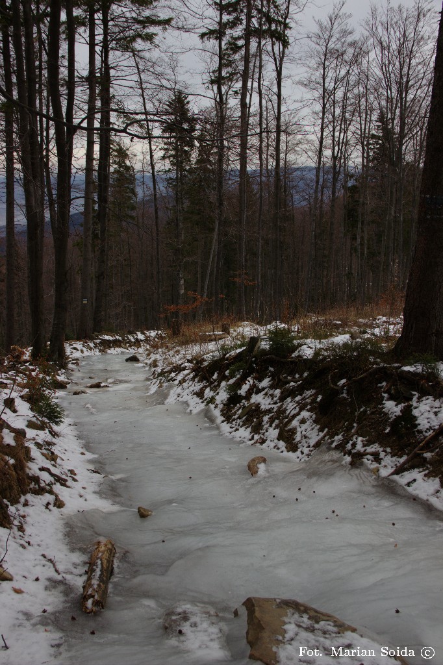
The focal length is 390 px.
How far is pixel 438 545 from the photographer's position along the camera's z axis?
260 cm

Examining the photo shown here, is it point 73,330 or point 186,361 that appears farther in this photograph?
point 73,330

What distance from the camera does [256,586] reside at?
2.54 m

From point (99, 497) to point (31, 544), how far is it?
1210 millimetres

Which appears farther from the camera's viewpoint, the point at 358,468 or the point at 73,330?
the point at 73,330

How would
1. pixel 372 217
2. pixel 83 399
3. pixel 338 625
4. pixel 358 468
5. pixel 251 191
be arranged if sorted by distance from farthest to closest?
pixel 372 217 > pixel 251 191 > pixel 83 399 > pixel 358 468 > pixel 338 625

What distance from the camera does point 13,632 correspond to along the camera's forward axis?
6.38 ft

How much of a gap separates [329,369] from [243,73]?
1333 cm

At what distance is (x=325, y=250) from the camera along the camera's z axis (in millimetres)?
35344

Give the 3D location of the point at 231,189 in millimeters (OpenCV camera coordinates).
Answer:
(481, -6805, 18453)

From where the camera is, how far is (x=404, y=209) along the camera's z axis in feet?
101

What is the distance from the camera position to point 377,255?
119ft

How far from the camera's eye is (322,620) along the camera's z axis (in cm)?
201

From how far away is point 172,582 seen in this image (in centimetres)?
266

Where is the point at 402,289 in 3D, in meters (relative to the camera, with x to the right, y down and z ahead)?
(8.48, -2.02, 18.12)

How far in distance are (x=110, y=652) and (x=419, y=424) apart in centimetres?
308

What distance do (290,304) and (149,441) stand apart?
17.0 feet

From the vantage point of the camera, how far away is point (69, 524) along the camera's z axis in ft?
10.5

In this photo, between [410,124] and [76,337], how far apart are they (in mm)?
18358

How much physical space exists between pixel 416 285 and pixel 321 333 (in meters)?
2.33

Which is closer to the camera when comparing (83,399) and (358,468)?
(358,468)

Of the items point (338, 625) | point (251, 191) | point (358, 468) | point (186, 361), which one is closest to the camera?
point (338, 625)

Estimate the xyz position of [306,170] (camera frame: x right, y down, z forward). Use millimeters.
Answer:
(4919, -9333, 22266)
